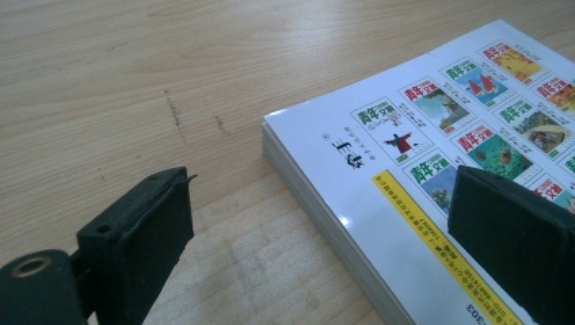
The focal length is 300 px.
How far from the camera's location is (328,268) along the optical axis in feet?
0.409

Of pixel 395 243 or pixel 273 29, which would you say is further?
pixel 273 29

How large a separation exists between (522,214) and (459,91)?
0.108 metres

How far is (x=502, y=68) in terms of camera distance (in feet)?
0.555

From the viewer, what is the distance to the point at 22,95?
0.556 feet

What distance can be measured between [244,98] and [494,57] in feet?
0.494

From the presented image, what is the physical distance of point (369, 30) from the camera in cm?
21.3

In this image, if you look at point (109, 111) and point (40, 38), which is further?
point (40, 38)

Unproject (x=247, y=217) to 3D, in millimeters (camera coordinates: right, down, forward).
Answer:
(-19, 25, 136)

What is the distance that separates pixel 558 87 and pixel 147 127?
228 mm

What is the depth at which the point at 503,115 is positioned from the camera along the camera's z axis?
150 millimetres

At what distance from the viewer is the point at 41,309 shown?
4.6cm

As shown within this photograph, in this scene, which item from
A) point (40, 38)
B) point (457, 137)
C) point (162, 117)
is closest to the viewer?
point (457, 137)

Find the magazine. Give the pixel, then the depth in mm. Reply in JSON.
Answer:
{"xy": [407, 176], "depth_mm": 126}

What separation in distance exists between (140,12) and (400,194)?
219 millimetres

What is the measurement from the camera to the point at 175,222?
78mm

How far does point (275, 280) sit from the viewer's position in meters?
0.121

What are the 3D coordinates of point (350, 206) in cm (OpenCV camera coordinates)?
(2.5, 1.7, 11.6)
